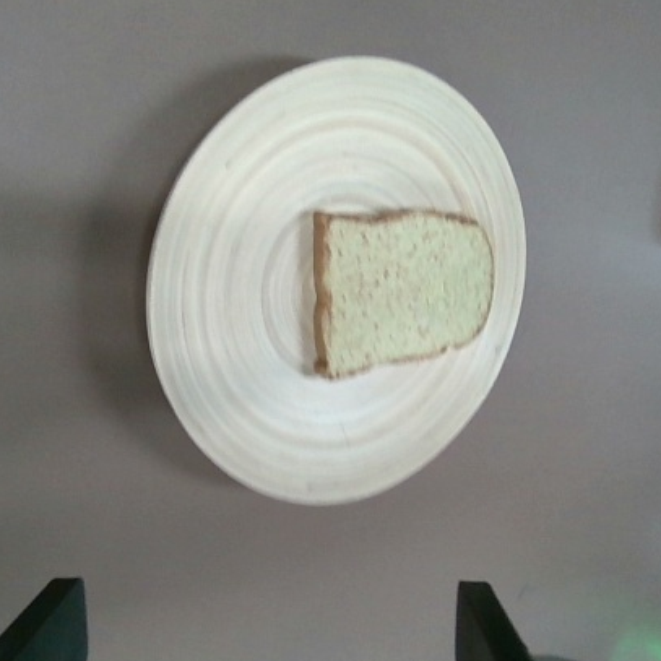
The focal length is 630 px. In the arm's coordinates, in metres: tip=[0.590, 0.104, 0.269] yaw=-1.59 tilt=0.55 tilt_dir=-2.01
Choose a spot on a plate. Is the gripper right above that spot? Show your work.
Plate: at (255, 309)
Going straight down, the gripper lands at: (78, 370)
Gap right in the picture ≈ 0.117 m
Gap up in the picture ≈ 0.027 m
Picture right, in the arm's axes = (cos(yaw), sin(yaw)) = (cos(-1.59), sin(-1.59)) = (-0.019, -1.000)
Picture up, in the arm's axes = (-sin(yaw), cos(yaw)) = (1.000, -0.019)
Move = gap right × picture right + gap up × picture up = 0.117 × (-0.019, -1.000) + 0.027 × (1.000, -0.019) = (0.025, -0.118) m
New position = tip + move = (0.590, 0.104) + (0.025, -0.118) = (0.615, -0.014) m
Length of the move = √(0.025² + (-0.118)²) = 0.121 m
Lined up (within 0.02 m)? 0.121 ≥ 0.02, so no
